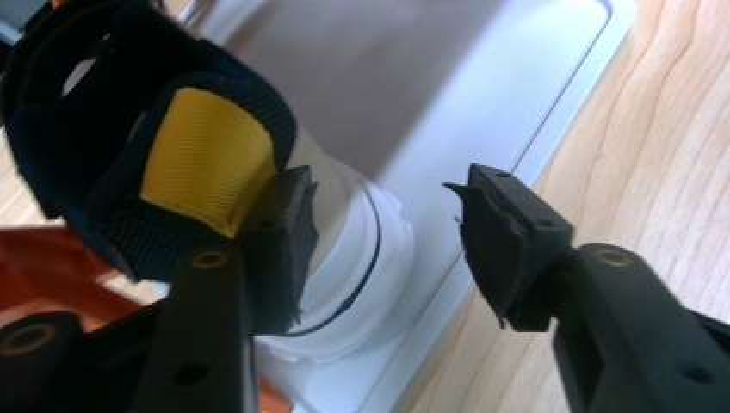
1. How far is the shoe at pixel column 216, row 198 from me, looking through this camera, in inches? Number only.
3.5
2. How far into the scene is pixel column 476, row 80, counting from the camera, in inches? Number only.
7.1
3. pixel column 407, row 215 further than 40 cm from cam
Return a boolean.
False
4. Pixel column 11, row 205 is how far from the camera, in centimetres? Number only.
24.3
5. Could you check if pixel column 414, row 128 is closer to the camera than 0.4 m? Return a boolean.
True
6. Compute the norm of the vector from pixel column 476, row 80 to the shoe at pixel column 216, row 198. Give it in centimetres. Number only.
14.1
